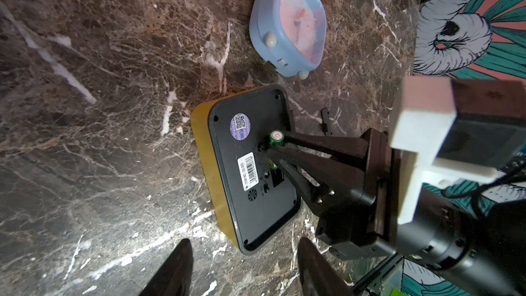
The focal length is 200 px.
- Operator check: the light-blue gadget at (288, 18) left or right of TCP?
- Looks like right.
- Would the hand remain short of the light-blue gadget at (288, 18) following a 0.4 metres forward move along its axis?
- no
